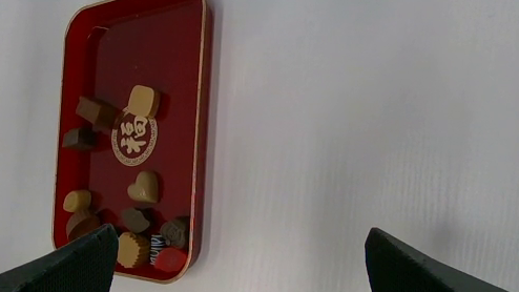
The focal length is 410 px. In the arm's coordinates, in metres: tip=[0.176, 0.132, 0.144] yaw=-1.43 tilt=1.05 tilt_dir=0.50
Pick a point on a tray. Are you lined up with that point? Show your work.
Tray: at (148, 37)
Going straight down, the gripper lands at: (352, 228)
Error right in the picture ≈ -0.178 m
Error up in the picture ≈ 0.166 m
Picture right, in the arm's axes = (cos(yaw), sin(yaw)) = (cos(-1.43), sin(-1.43)) = (0.140, -0.990)
Picture up, in the arm's axes = (-sin(yaw), cos(yaw)) = (0.990, 0.140)
Move = error right * picture right + error up * picture up = -0.178 * (0.140, -0.990) + 0.166 * (0.990, 0.140) = (0.139, 0.199) m
New position = tip + move = (0.176, 0.132) + (0.139, 0.199) = (0.315, 0.331) m
Length of the move = sqrt(0.139^2 + 0.199^2) = 0.243 m
Lined up (within 0.02 m)? 0.243 >= 0.02, so no
